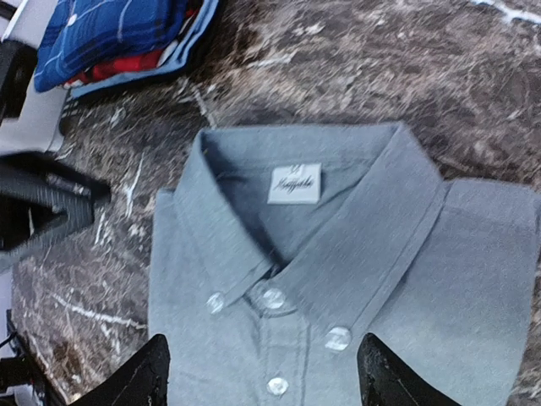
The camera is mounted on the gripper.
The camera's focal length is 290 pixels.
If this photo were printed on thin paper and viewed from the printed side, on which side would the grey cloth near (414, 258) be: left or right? Right
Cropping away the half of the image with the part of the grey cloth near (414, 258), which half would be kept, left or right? Left
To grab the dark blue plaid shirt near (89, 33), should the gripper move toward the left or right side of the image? Left
